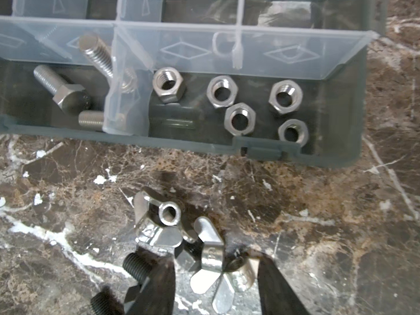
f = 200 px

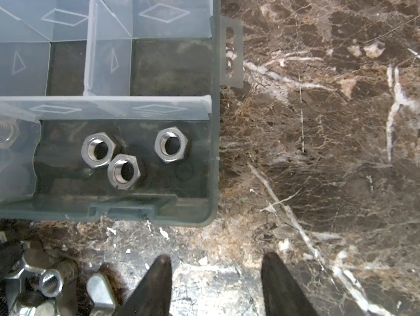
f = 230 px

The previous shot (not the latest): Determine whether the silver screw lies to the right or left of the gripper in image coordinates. Left.
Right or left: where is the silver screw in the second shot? Left.
